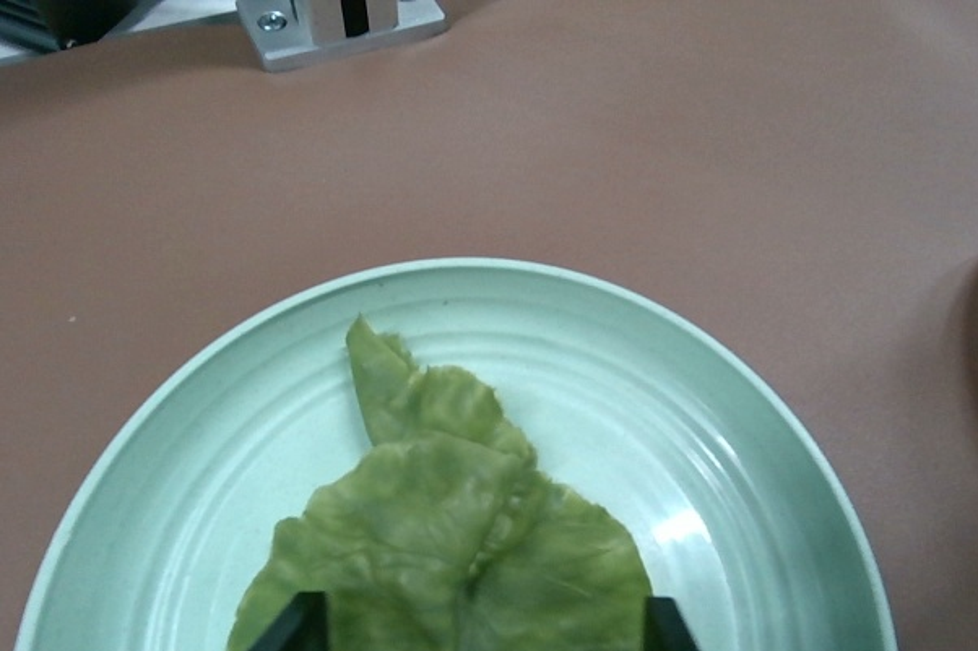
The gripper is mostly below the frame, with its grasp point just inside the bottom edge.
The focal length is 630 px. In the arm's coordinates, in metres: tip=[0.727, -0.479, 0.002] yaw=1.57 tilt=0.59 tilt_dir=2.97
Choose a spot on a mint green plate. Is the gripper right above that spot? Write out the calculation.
Mint green plate: at (715, 471)
Going straight down, the gripper lands at: (485, 634)
Gap right in the image ≈ 0.064 m
Gap up in the image ≈ 0.041 m
Image right, in the arm's axes = (cos(yaw), sin(yaw)) = (cos(1.57), sin(1.57)) = (0.001, 1.000)
Image up, in the arm's axes = (-sin(yaw), cos(yaw)) = (-1.000, 0.001)
Move = gap right × image right + gap up × image up = 0.064 × (0.001, 1.000) + 0.041 × (-1.000, 0.001) = (-0.041, 0.064) m
New position = tip + move = (0.727, -0.479) + (-0.041, 0.064) = (0.686, -0.415) m
Distance to move = √((-0.041)² + 0.064²) = 0.076 m
Lined up (within 0.02 m)? 0.076 ≥ 0.02, so no
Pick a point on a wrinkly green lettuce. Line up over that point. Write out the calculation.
Wrinkly green lettuce: at (455, 552)
Going straight down, the gripper lands at: (485, 634)
Gap right in the image ≈ -0.008 m
Gap up in the image ≈ 0.017 m
Image right, in the arm's axes = (cos(yaw), sin(yaw)) = (cos(1.57), sin(1.57)) = (0.001, 1.000)
Image up, in the arm's axes = (-sin(yaw), cos(yaw)) = (-1.000, 0.001)
Move = gap right × image right + gap up × image up = -0.008 × (0.001, 1.000) + 0.017 × (-1.000, 0.001) = (-0.017, -0.008) m
New position = tip + move = (0.727, -0.479) + (-0.017, -0.008) = (0.710, -0.487) m
Distance to move = √((-0.017)² + (-0.008)²) = 0.019 m
Already lined up (within 0.02 m)? 0.019 < 0.02, so yes
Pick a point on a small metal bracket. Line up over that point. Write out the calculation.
Small metal bracket: at (338, 28)
Going straight down, the gripper lands at: (485, 634)
Gap right in the image ≈ -0.063 m
Gap up in the image ≈ 0.233 m
Image right, in the arm's axes = (cos(yaw), sin(yaw)) = (cos(1.57), sin(1.57)) = (0.001, 1.000)
Image up, in the arm's axes = (-sin(yaw), cos(yaw)) = (-1.000, 0.001)
Move = gap right × image right + gap up × image up = -0.063 × (0.001, 1.000) + 0.233 × (-1.000, 0.001) = (-0.233, -0.063) m
New position = tip + move = (0.727, -0.479) + (-0.233, -0.063) = (0.494, -0.542) m
Distance to move = √((-0.233)² + (-0.063)²) = 0.241 m
Already lined up (within 0.02 m)? 0.241 ≥ 0.02, so no
